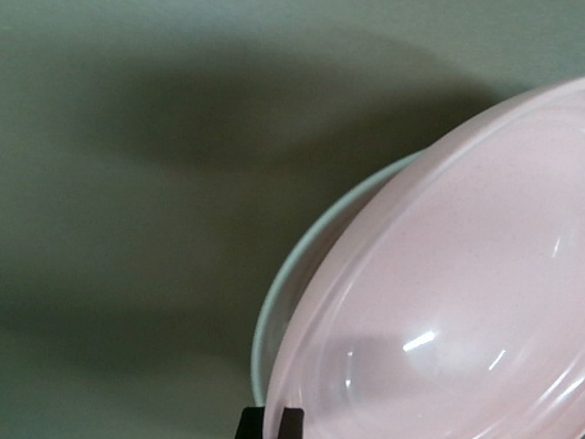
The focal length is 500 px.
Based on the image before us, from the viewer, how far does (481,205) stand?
14.9cm

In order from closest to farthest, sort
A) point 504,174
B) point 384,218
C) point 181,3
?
point 384,218
point 504,174
point 181,3

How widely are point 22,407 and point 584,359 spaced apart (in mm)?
240

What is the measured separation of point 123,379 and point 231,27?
0.156m

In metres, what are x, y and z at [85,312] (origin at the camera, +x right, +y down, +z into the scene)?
(-0.086, 0.039, 0.206)

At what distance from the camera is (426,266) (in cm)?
15.2

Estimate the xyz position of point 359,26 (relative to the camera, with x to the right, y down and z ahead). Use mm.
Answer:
(24, -70, 183)

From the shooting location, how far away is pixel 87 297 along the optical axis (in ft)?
0.668

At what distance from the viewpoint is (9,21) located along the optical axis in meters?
0.163

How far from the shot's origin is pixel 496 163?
14.3 cm

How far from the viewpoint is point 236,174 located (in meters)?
0.195

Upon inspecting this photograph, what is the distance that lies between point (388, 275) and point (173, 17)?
0.366 ft

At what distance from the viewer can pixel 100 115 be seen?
178 millimetres

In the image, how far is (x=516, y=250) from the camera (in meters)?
0.162

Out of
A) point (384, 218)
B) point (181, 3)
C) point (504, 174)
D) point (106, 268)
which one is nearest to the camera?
point (384, 218)

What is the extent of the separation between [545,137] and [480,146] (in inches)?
0.98

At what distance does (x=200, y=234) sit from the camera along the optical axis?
0.662ft

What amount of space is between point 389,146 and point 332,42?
47 millimetres

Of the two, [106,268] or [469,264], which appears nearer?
[469,264]

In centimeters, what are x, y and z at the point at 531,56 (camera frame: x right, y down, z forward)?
(9.5, -6.5, 19.9)

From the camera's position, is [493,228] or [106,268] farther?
[106,268]

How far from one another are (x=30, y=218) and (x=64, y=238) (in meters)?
0.014
